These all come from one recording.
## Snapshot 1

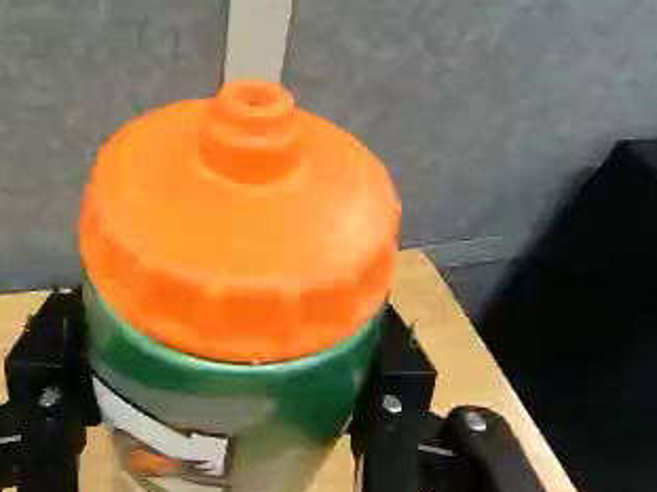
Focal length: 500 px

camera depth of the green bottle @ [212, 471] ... 11.6 cm
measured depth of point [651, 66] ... 47.9 cm
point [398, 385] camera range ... 13.8 cm
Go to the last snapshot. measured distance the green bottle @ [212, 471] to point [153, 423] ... 2.1 cm
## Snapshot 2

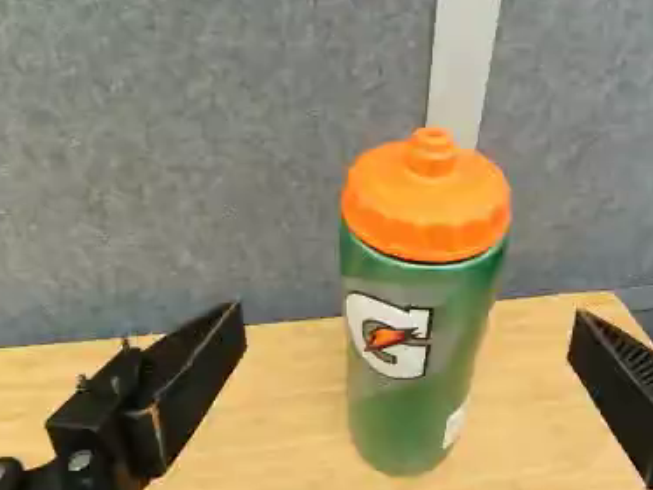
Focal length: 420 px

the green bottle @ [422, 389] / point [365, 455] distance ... 10.2 cm
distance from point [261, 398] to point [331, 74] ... 23.7 cm
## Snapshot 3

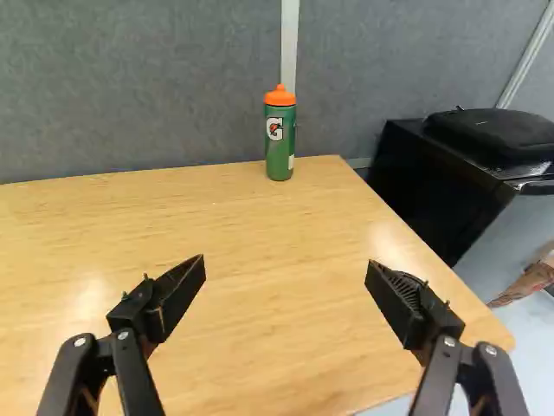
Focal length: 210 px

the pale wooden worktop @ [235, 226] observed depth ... 43.8 cm
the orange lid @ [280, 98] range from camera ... 44.4 cm
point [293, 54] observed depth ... 52.9 cm
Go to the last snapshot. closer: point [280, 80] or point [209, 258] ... point [209, 258]
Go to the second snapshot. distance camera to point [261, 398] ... 32.8 cm
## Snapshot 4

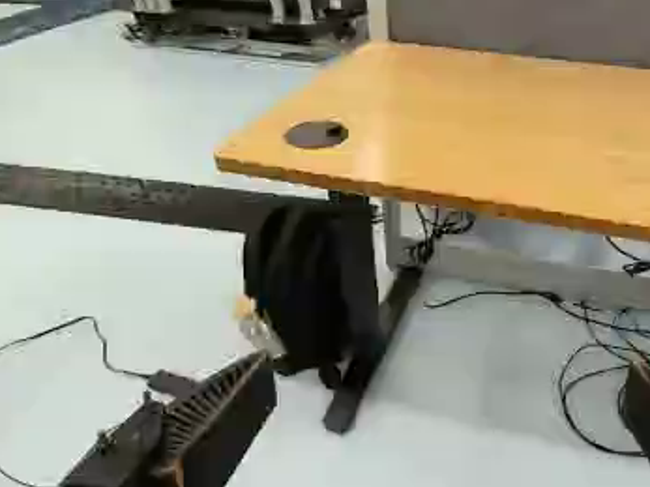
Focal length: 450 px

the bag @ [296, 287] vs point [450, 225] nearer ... the bag @ [296, 287]
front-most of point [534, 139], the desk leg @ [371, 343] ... point [534, 139]
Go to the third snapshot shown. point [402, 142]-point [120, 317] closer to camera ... point [120, 317]
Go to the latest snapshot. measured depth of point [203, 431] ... 14.1 cm
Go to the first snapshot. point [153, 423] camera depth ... 10.5 cm
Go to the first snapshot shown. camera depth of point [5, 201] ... 33.9 cm
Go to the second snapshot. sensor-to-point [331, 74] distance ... 27.1 cm
